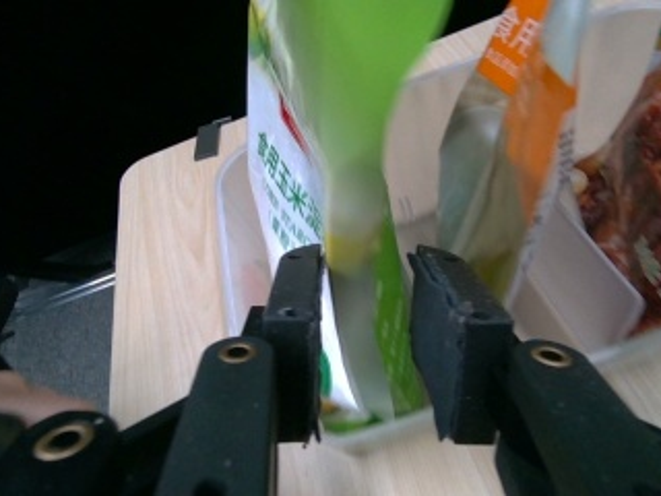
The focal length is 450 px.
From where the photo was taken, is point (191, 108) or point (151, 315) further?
point (191, 108)

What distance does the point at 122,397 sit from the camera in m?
0.270

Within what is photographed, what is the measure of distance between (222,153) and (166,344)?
0.576 ft

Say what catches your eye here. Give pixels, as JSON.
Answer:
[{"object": "bag", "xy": [356, 114]}]

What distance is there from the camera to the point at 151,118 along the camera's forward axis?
2.952ft

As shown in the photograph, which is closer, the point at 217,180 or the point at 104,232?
the point at 217,180

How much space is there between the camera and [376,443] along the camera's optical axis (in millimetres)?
218

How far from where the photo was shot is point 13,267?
1.120m

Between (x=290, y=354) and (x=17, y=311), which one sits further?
(x=17, y=311)

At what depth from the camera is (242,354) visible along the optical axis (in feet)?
0.230

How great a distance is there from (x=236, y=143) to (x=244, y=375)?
0.352 m

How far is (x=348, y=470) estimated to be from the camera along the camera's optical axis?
21.6 centimetres

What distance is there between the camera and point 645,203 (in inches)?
7.76

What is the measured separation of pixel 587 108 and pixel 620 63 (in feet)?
0.093

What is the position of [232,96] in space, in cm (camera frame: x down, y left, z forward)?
(-30.7, 19.9, 90.3)

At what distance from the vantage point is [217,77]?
2.845 feet

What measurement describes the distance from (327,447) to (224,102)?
821mm

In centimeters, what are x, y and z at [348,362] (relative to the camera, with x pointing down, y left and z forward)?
(3.8, -0.6, 14.7)
